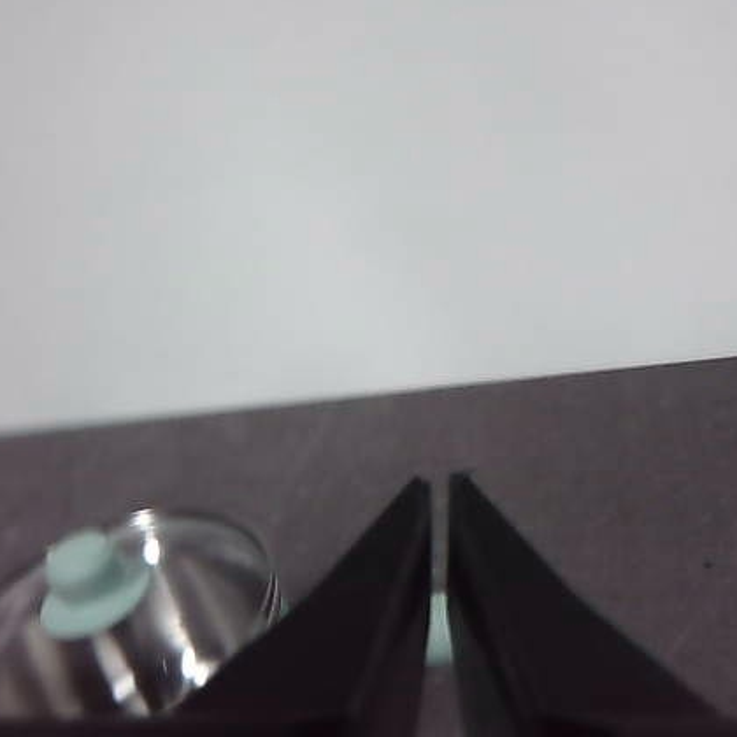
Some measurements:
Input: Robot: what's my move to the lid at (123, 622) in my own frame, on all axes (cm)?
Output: Left by 15.1 cm, down by 20.7 cm, forward by 20.1 cm
